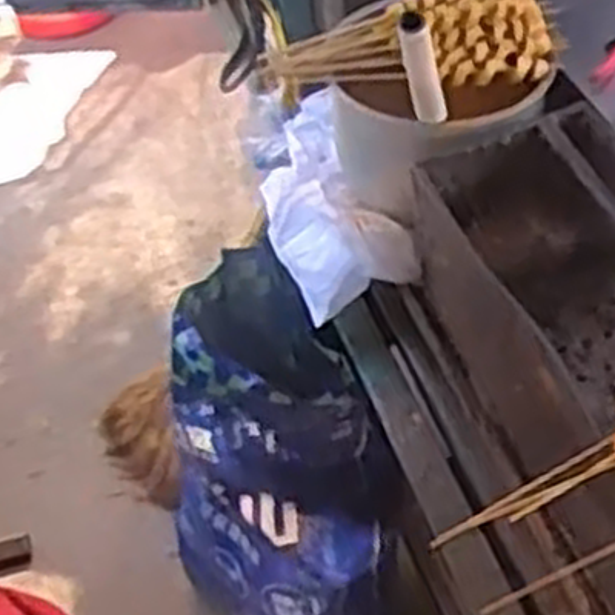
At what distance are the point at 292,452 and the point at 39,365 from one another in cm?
74.6

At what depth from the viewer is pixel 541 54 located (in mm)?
1183

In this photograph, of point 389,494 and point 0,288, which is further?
point 0,288

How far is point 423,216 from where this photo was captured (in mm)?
1182

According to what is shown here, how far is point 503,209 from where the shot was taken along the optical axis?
1125 millimetres

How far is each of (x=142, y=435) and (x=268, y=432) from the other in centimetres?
52.9

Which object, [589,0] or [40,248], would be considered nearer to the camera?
[589,0]

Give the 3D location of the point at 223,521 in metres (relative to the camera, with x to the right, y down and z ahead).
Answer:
(-0.100, 0.261, 1.481)

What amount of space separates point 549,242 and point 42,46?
1673 mm

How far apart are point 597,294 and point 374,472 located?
0.500m

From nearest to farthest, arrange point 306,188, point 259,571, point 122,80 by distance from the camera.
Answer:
point 306,188
point 259,571
point 122,80

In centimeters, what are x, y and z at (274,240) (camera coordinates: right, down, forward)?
(-3.6, -7.5, 134.9)

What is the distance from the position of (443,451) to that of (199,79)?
129.8 centimetres

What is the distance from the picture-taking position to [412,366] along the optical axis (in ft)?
4.193

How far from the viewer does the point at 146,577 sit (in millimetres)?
1771

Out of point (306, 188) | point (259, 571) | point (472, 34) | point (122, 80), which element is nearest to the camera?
point (472, 34)

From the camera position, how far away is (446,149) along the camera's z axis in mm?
1131

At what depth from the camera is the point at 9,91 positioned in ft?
8.344

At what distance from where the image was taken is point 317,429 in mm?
1393

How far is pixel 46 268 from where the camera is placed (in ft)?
7.136

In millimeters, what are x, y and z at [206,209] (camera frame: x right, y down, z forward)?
(-180, -178, 2203)

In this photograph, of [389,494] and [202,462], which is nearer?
[202,462]

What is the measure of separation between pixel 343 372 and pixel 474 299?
21.6 cm
